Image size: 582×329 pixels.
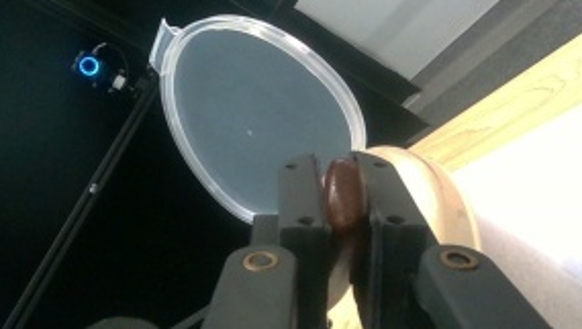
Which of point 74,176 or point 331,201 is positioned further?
point 74,176

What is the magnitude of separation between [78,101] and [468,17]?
146.9 cm

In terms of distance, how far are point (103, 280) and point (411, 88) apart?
1534mm

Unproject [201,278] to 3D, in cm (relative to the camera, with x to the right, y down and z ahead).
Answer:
(-26.3, 33.6, 130.4)

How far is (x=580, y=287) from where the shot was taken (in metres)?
0.245

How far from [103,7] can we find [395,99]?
1.250 metres

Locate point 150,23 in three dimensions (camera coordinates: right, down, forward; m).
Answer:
(-0.468, -0.469, 1.474)

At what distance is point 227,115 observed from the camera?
28.1 centimetres

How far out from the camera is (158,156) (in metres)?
1.380

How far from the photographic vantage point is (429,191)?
192 millimetres

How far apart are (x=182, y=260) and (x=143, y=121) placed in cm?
45.2

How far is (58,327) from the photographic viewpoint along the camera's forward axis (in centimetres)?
107.0

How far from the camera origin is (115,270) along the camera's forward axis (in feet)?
3.907

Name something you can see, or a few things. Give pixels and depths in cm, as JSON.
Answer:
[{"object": "spoon handle", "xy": [344, 197], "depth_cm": 9.2}, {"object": "lid", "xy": [260, 113], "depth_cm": 26.1}]

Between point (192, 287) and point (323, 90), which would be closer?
point (323, 90)

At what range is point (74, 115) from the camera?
1313mm

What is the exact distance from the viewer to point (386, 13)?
180.2 centimetres

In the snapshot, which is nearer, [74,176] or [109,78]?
[74,176]
